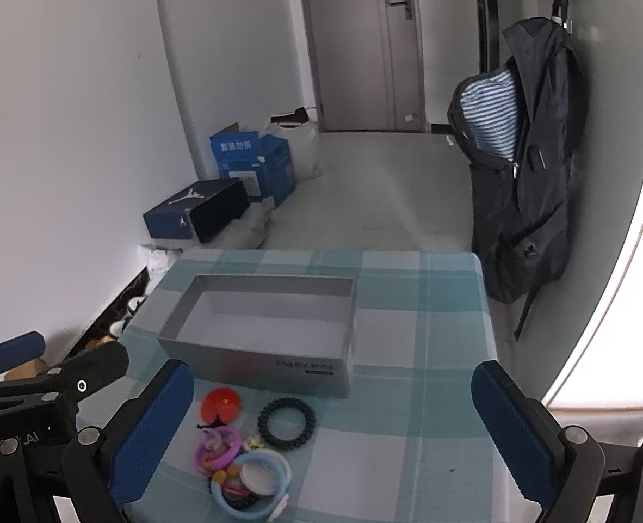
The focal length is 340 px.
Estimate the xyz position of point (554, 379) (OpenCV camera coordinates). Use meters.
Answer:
(0.385, 0.196, 0.435)

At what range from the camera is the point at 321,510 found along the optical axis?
0.672 ft

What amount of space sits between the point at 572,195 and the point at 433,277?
300 mm

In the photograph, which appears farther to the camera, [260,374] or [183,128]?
[183,128]

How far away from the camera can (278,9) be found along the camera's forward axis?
1.836 m

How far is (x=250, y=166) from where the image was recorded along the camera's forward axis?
4.758ft

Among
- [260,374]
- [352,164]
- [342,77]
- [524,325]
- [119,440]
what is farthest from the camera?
[342,77]

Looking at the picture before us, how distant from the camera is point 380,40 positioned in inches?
79.28

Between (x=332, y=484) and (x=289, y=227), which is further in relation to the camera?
(x=289, y=227)

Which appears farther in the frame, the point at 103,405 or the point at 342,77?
the point at 342,77

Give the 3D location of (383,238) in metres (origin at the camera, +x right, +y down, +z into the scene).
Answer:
(0.232, -0.086, 1.250)

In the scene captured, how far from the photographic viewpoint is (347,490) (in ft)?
0.709

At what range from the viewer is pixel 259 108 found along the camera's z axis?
183.4 cm

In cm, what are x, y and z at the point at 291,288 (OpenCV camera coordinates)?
(-3.1, 2.8, 34.6)

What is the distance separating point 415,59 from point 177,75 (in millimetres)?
1653

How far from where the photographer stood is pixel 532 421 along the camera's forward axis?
0.219 ft

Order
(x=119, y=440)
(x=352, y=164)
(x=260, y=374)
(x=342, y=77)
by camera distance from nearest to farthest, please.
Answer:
(x=119, y=440) → (x=260, y=374) → (x=352, y=164) → (x=342, y=77)

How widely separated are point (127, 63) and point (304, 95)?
1.671m

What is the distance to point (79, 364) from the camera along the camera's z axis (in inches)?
4.39

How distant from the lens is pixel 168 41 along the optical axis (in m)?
1.093

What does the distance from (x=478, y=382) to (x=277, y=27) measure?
2.422 meters

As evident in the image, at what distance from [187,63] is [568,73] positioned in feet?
4.788

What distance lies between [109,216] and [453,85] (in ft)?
7.355
